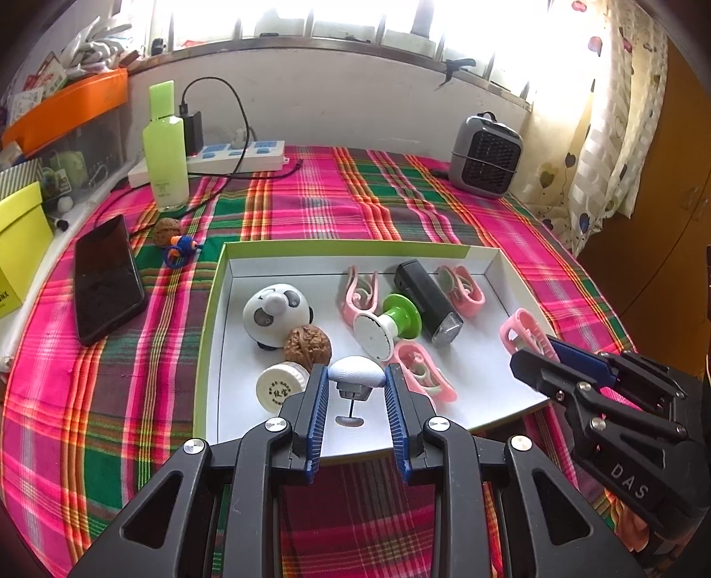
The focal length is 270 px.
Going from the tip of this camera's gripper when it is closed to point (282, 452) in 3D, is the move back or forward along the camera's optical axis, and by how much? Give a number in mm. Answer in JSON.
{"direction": "back", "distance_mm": 60}

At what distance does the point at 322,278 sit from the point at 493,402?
160 mm

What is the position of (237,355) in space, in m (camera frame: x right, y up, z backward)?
(-0.075, -0.033, -0.160)

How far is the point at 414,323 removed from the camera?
17.0 centimetres

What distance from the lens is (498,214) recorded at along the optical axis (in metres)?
0.37

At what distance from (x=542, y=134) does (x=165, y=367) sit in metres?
0.83

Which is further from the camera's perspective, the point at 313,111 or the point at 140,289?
the point at 313,111

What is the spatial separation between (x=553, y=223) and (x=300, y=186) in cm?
66.8

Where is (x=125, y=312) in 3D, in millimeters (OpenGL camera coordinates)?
(-176, -8, -154)

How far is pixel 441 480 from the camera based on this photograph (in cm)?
5.8

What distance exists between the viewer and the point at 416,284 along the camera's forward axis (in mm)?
192

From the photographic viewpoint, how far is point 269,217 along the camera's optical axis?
263mm

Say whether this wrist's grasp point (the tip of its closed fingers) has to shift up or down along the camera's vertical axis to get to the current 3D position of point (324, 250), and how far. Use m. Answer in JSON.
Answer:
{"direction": "up", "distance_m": 0.073}

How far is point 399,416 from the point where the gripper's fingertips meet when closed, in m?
0.05

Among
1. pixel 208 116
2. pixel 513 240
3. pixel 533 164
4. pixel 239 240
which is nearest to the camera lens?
pixel 239 240

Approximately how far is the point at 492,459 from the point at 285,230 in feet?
0.80

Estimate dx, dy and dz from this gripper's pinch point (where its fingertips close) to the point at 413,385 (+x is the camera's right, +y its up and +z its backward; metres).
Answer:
(0.034, -0.013, -0.019)

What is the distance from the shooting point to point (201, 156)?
1.020 feet

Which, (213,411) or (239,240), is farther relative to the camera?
(239,240)

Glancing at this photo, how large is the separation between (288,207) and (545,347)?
269 mm

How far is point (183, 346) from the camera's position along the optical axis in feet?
0.52

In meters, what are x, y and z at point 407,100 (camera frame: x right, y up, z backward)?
(0.110, 0.428, -0.457)

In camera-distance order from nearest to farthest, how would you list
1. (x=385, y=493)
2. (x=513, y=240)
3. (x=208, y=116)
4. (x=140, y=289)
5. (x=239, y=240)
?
1. (x=385, y=493)
2. (x=140, y=289)
3. (x=239, y=240)
4. (x=513, y=240)
5. (x=208, y=116)

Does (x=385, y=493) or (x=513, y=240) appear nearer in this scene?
(x=385, y=493)

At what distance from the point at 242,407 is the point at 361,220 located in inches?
8.54

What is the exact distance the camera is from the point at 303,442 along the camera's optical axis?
0.07 meters

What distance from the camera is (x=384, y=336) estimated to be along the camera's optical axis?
0.510 feet
